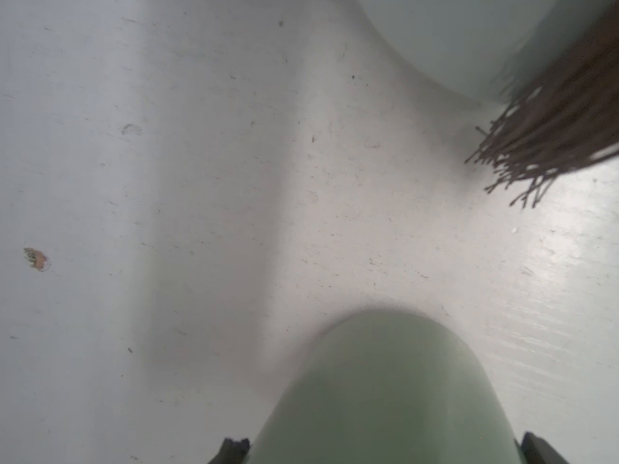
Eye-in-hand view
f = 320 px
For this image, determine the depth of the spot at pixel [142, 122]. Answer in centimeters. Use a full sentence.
From the viewpoint of this photo, the spot at pixel [142, 122] is 14 centimeters away.
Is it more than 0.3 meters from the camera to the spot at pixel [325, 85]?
No
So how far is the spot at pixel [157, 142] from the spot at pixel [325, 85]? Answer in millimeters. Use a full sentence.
A straight line from the spot at pixel [157, 142] to the spot at pixel [325, 85] would be 71 millimeters long.
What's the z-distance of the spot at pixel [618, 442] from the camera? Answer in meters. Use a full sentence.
Along the camera's viewing axis, the spot at pixel [618, 442] is 0.10 meters out.
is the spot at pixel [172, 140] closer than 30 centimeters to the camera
Yes
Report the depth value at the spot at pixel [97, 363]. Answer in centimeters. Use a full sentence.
Measured from the camera, the spot at pixel [97, 363] is 18 centimeters away.
